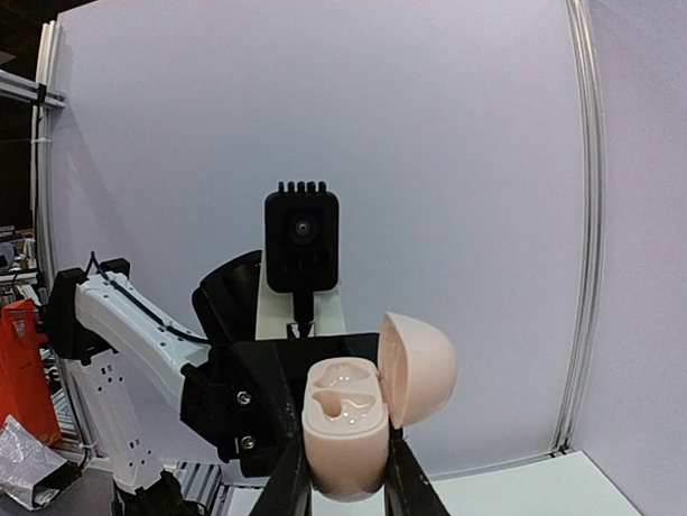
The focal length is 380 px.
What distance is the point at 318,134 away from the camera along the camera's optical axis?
1.918 ft

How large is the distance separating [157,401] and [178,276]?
259 millimetres

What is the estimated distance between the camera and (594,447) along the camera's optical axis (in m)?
0.583

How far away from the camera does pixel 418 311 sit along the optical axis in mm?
636

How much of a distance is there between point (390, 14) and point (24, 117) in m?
0.797

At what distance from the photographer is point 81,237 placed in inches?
23.28

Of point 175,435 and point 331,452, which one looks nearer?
point 331,452

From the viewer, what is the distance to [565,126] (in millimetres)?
595

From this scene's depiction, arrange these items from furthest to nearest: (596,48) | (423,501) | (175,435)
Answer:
(175,435), (596,48), (423,501)

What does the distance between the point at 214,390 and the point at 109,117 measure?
2.007ft

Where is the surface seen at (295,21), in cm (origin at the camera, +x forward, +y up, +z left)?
(55.2, 39.4, 8.0)

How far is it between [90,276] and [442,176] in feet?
1.727

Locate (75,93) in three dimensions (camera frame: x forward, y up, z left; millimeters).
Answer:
(548, 308, 501)

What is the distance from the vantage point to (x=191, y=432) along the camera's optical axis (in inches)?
25.88

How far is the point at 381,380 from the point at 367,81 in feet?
1.890

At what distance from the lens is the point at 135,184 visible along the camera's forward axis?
0.583 meters

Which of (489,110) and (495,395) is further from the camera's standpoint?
(495,395)

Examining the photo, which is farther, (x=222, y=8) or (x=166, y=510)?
(x=222, y=8)

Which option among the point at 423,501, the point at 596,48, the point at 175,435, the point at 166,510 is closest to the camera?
the point at 423,501

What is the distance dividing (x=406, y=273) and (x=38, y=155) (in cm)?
70.8

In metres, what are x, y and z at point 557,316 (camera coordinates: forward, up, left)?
(0.651, -0.113, -0.411)

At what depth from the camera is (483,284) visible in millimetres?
633

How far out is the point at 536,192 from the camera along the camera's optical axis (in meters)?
0.612
